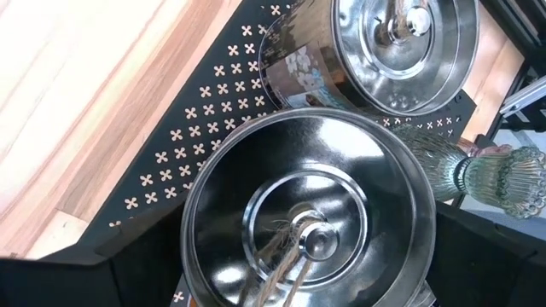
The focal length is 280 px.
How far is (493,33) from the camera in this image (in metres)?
0.445

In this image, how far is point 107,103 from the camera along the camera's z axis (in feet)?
0.894

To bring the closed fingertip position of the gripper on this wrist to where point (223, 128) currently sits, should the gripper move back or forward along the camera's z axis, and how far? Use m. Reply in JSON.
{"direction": "forward", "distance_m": 0.070}

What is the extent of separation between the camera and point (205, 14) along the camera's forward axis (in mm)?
295

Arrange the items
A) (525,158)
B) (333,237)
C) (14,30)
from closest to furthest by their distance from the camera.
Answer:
(333,237)
(525,158)
(14,30)

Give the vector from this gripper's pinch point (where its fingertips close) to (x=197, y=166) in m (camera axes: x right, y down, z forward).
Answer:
(-0.060, -0.012, 0.066)

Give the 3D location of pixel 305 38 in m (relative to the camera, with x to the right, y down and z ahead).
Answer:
(0.014, -0.052, 0.123)

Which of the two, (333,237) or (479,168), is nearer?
(333,237)

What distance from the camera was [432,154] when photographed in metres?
0.182

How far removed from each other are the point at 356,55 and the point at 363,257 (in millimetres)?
76

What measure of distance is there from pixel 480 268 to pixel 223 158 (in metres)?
0.073

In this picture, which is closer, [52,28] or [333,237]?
[333,237]

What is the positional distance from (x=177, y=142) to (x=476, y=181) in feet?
0.583

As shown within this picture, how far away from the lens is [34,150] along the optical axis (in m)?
0.256

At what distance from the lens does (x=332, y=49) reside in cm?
10.6

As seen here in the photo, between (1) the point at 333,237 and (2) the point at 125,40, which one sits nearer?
(1) the point at 333,237

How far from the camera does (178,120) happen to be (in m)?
0.169

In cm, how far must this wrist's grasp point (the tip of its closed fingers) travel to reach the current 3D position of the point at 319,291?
3.2

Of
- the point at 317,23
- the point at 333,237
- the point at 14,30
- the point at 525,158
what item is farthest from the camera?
the point at 14,30

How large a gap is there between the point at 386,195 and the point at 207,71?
133mm

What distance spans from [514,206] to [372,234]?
4.25 inches

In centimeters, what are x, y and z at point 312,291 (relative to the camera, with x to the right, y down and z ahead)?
(1.2, 4.5, 9.1)

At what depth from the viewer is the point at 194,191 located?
0.077 metres

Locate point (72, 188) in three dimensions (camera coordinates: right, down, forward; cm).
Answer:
(-20.0, 3.2, 26.9)

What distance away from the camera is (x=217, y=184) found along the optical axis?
0.080 metres

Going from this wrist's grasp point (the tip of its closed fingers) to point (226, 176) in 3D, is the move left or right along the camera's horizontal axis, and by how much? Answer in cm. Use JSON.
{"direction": "left", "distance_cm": 2.4}

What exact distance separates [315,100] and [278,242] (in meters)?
0.081
